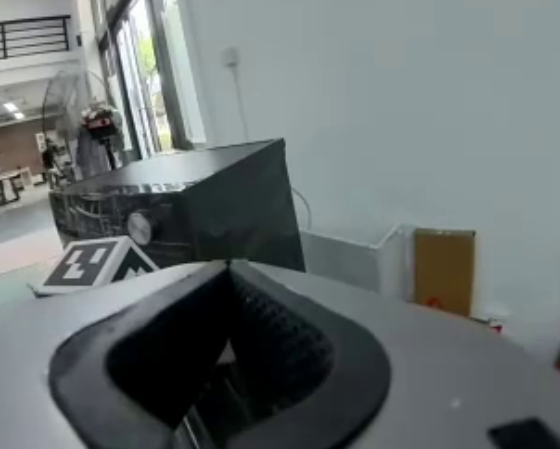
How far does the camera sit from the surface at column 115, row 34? 2784 mm
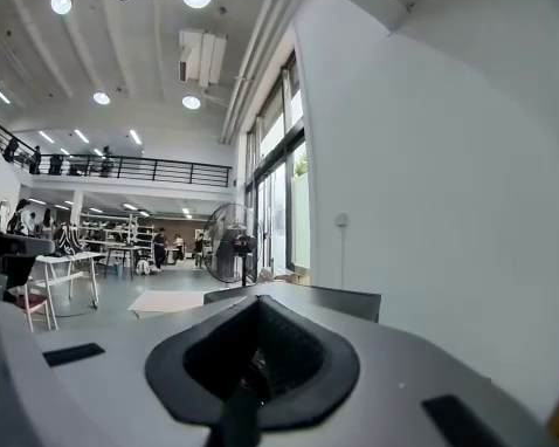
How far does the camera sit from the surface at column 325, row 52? 1316 mm
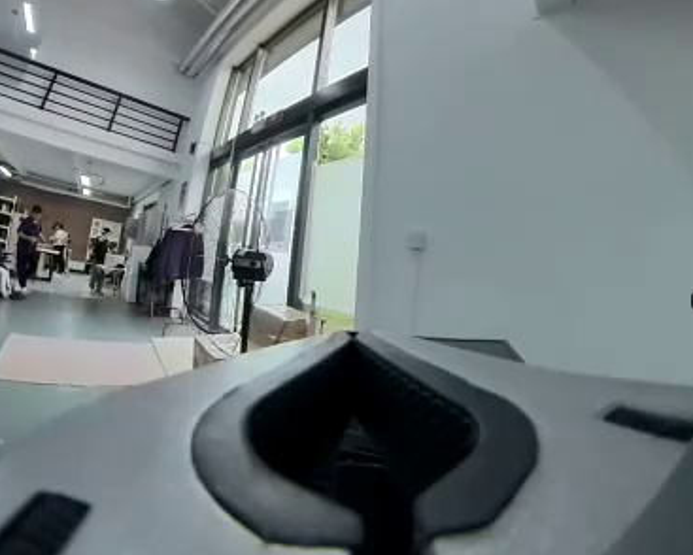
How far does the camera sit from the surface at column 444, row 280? 1373 mm
